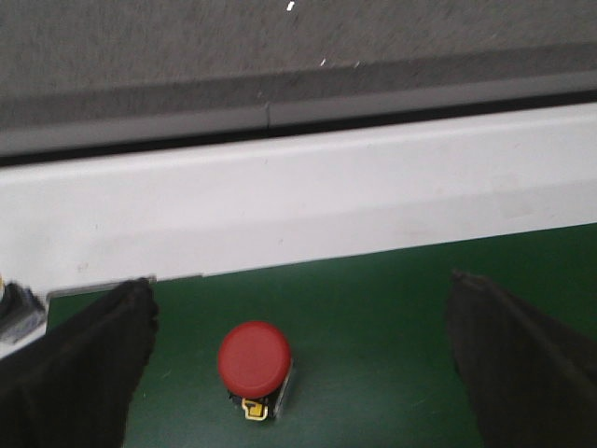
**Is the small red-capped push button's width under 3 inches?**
Yes.

